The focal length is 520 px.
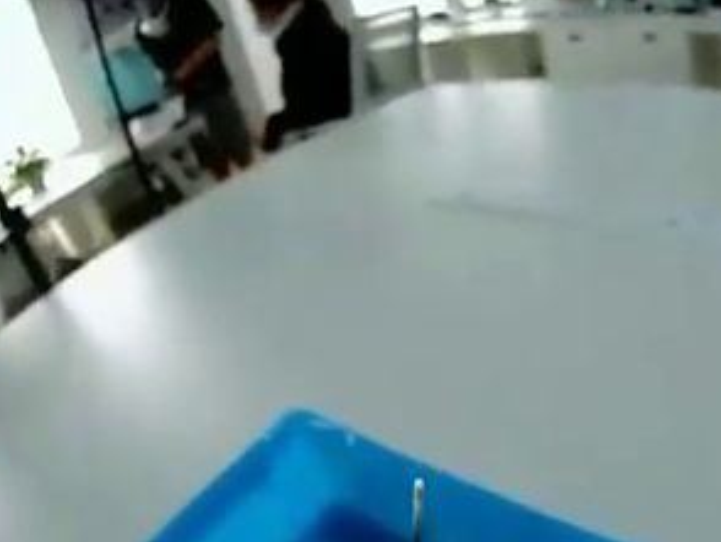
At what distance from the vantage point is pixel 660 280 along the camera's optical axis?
0.30 meters

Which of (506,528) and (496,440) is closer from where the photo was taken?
(506,528)

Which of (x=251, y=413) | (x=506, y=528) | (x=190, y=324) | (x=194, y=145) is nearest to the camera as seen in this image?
(x=506, y=528)

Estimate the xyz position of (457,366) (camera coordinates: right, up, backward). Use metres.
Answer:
(0.053, -0.053, -0.281)

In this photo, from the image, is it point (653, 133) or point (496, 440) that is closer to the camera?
point (496, 440)

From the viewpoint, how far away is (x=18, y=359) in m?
0.49

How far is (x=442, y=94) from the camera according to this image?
103.1 centimetres

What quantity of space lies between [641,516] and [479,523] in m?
0.08

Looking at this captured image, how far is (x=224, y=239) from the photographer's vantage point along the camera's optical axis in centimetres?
58.5

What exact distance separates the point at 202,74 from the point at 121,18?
2.274ft

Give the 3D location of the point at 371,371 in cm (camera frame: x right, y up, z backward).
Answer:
(0.6, -5.8, -29.8)

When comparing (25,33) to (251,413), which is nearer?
(251,413)

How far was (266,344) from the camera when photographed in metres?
0.36

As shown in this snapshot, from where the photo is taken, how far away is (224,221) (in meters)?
0.64

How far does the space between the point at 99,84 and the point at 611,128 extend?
183.7 centimetres

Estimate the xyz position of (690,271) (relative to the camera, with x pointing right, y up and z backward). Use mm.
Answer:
(216, 7, -294)

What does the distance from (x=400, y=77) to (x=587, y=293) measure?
5.243 ft

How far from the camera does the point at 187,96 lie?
2.24 metres

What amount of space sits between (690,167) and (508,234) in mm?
227

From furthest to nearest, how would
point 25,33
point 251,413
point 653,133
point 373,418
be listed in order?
1. point 25,33
2. point 653,133
3. point 251,413
4. point 373,418

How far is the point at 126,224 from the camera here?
2669mm

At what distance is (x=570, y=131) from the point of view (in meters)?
0.62

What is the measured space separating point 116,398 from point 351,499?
9.39 inches
